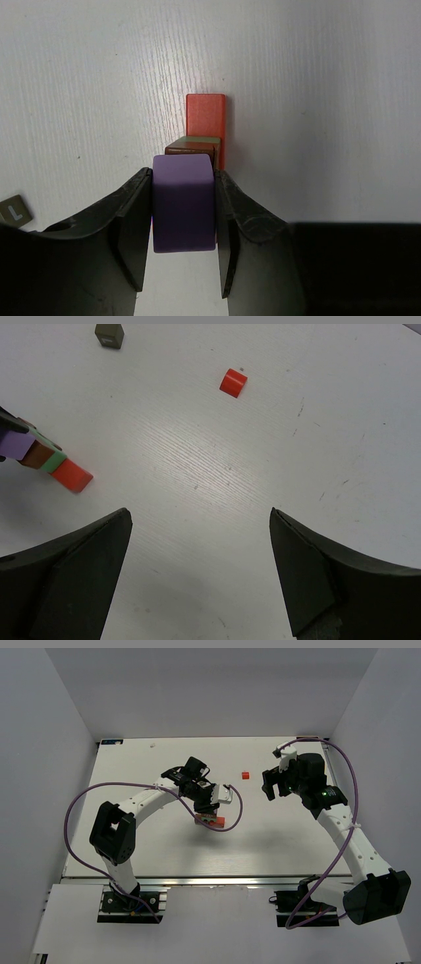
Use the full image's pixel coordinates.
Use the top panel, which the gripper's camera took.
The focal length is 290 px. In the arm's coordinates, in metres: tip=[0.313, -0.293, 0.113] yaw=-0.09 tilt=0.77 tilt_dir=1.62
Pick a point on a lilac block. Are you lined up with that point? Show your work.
Lilac block: pixel (182, 203)
Spot straight below the gripper: (184, 176)
Offset right in the picture ≈ 0.002 m
Offset up in the picture ≈ -0.009 m
Picture right, in the arm's axes = (cos(yaw), sin(yaw)) = (cos(-0.09), sin(-0.09)) = (0.996, -0.090)
Picture up, in the arm's axes = (-sin(yaw), cos(yaw)) = (0.090, 0.996)
Move = offset right × picture right + offset up × picture up = 0.002 × (0.996, -0.090) + (-0.009) × (0.090, 0.996) = (0.001, -0.009) m
Goal = tip + move = (0.313, -0.293) + (0.001, -0.009) = (0.314, -0.302) m
Distance to move = √(0.001² + (-0.009)²) = 0.009 m
Lined up (within 0.02 m)? 0.009 < 0.02, so yes
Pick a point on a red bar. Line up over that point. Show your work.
Red bar: pixel (206, 120)
Spot straight below the gripper: (184, 176)
Offset right in the picture ≈ 0.004 m
Offset up in the picture ≈ 0.026 m
Picture right, in the arm's axes = (cos(yaw), sin(yaw)) = (cos(-0.09), sin(-0.09)) = (0.996, -0.090)
Picture up, in the arm's axes = (-sin(yaw), cos(yaw)) = (0.090, 0.996)
Move = offset right × picture right + offset up × picture up = 0.004 × (0.996, -0.090) + 0.026 × (0.090, 0.996) = (0.006, 0.026) m
Goal = tip + move = (0.313, -0.293) + (0.006, 0.026) = (0.319, -0.267) m
Distance to move = √(0.006² + 0.026²) = 0.027 m
Lined up before the move (within 0.02 m)? 0.027 ≥ 0.02, so no
